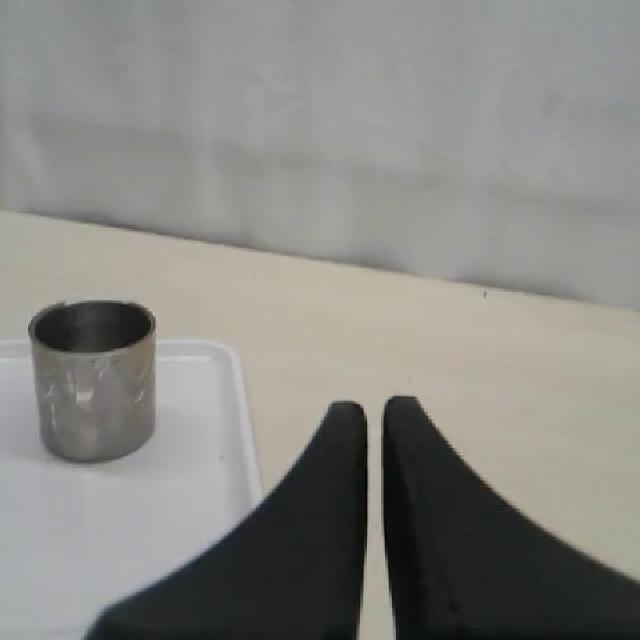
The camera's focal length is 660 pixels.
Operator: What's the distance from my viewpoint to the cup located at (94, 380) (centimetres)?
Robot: It's 38.7 centimetres away.
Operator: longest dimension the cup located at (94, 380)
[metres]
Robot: Probably 0.104 metres.
